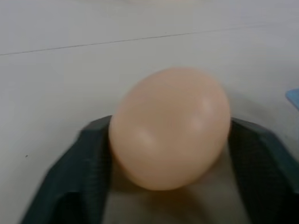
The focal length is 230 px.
gripper opening for the smooth tan-orange egg at <168, 128> - 1.8 inches.
viewer distance to the smooth tan-orange egg at <168, 128> - 2.9 inches.
